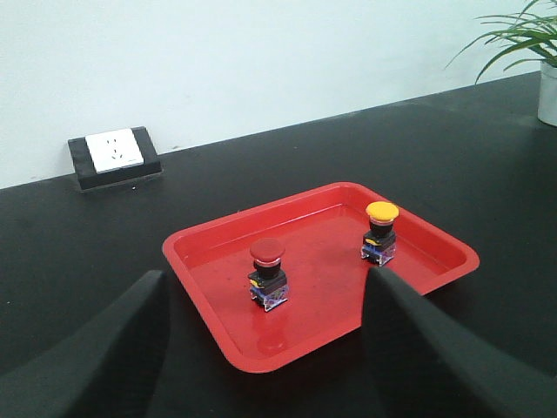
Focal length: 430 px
Query: To center the gripper on the yellow button @ (381, 211), go left or right?
Result: Right.
Query: Project the fingertip-to-yellow button @ (381, 211) vector onto the approach axis: how long is it? Say it as you would aloud.
Result: Thirty-seven centimetres.
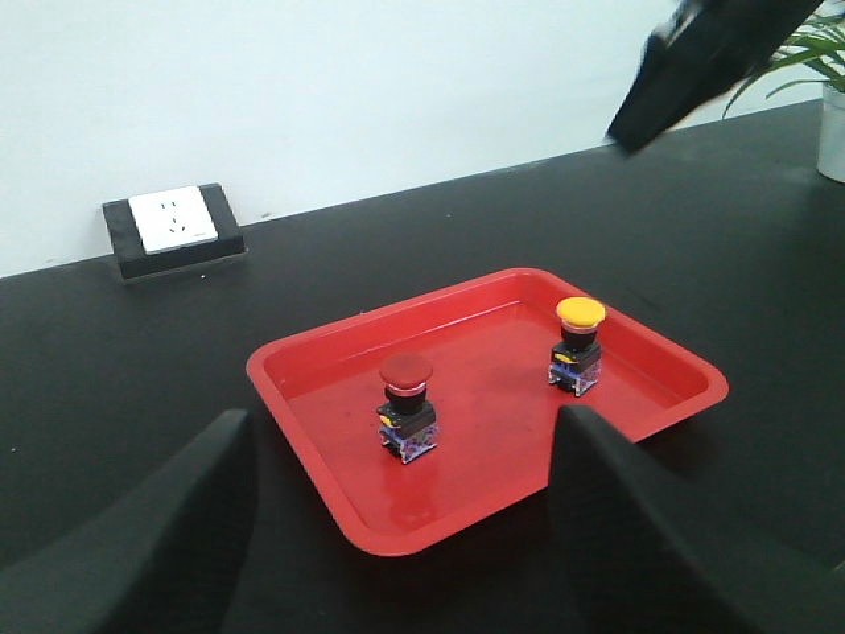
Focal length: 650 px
Query: To center the gripper on the yellow button @ (578, 311), go left or right?
Result: Right.
Query: Project the fingertip-to-yellow button @ (578, 311) vector onto the approach axis: how long is it? Say it as you would aloud.
Result: Thirty-eight centimetres.
